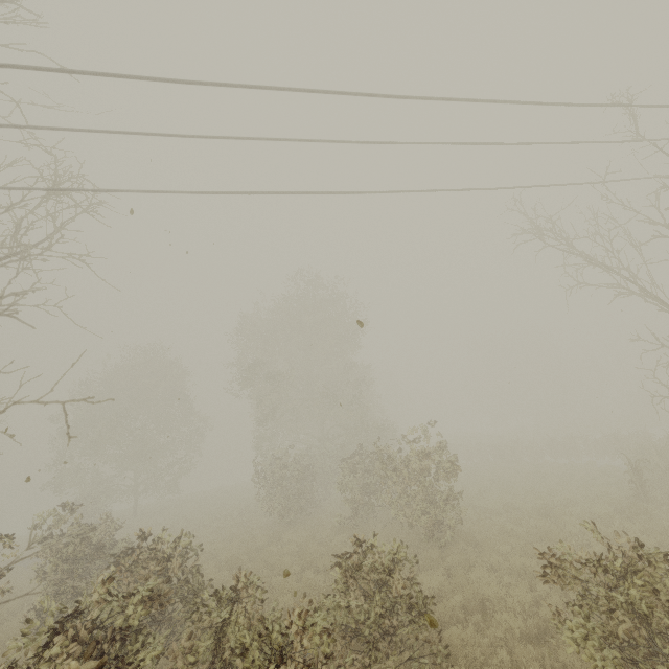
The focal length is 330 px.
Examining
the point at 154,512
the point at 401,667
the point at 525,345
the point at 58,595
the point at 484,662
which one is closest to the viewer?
the point at 401,667

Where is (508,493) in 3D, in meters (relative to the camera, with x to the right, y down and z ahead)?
(8.65, 7.92, 16.62)

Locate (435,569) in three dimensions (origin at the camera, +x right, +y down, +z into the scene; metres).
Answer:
(2.99, 6.96, 9.91)

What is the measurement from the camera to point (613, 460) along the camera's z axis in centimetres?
2258

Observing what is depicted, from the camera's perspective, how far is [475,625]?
7453mm

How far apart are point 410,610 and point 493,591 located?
11.5 feet

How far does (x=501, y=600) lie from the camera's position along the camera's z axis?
25.5ft

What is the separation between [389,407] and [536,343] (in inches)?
1139

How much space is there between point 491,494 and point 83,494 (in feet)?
101

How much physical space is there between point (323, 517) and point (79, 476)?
2136cm

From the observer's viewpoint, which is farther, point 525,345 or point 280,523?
point 525,345

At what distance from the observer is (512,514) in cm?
1344

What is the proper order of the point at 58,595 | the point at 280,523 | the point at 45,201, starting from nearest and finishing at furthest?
the point at 45,201
the point at 58,595
the point at 280,523

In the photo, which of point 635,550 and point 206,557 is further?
point 206,557

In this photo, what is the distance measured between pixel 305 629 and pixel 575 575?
4.01 metres

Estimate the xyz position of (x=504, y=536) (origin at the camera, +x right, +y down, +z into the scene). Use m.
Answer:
(5.88, 7.00, 11.57)

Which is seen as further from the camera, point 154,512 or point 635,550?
point 154,512

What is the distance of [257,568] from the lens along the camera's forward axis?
42.3 feet
